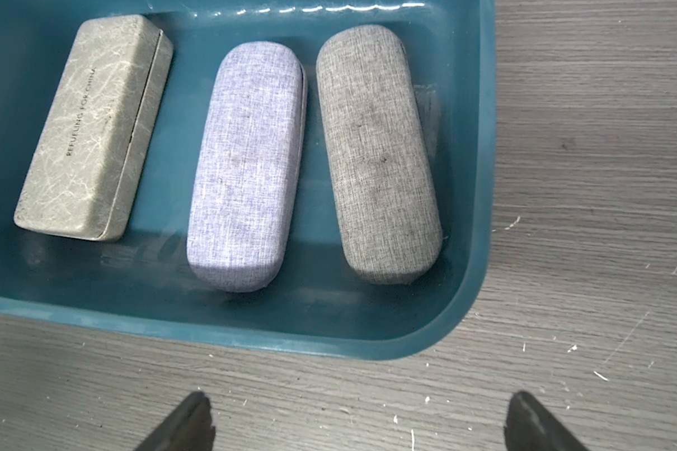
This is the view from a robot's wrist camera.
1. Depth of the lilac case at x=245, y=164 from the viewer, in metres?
0.229 m
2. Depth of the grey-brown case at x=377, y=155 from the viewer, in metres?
0.212 m
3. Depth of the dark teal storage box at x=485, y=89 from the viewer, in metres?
0.178 m
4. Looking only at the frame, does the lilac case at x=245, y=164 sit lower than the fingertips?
No
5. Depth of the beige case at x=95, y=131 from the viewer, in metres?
0.250 m
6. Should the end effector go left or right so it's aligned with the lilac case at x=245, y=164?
Left
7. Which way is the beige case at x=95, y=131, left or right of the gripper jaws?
Left
